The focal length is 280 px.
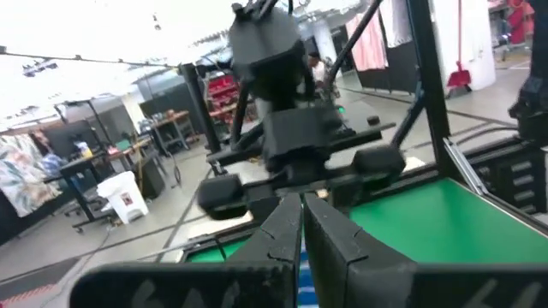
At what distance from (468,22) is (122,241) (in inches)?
207.63

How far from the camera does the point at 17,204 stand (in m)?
4.619

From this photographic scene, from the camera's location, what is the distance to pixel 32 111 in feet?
14.778

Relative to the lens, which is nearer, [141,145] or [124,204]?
[124,204]

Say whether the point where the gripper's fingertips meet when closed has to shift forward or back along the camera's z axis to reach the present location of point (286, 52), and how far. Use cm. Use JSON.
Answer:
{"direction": "forward", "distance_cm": 11.5}

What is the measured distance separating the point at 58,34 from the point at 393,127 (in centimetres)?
438.4

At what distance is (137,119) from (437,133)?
209.48 inches

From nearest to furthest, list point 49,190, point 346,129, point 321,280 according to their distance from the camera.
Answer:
point 321,280 → point 346,129 → point 49,190

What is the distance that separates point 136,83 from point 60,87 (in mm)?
1165

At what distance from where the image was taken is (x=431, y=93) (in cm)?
65.3

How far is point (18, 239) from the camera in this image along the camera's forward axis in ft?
15.128

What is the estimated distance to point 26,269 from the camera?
10.800 ft

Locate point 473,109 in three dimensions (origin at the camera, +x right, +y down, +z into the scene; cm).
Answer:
(245.9, -58.6, 343.3)

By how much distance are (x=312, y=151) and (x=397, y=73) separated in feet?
18.727

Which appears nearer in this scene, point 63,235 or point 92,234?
point 92,234

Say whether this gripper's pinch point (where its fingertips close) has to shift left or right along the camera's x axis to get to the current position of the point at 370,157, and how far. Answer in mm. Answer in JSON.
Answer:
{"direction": "right", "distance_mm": 72}

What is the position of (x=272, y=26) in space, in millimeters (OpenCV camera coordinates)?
(-3, -111, 235)

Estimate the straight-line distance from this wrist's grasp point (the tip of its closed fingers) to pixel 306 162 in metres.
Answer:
0.141

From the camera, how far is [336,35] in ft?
16.738

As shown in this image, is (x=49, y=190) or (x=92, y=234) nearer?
(x=92, y=234)

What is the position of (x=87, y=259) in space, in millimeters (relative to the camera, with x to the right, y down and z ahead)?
(-2094, 1144, 3045)

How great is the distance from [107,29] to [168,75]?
1165 mm

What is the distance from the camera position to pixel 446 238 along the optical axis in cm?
52.2

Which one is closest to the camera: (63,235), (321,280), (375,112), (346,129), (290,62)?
(321,280)

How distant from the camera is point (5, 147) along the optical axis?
15.352 feet

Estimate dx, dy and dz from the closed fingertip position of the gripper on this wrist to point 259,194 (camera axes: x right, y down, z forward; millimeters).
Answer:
(-25, 14, 134)

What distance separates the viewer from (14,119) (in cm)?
443.4
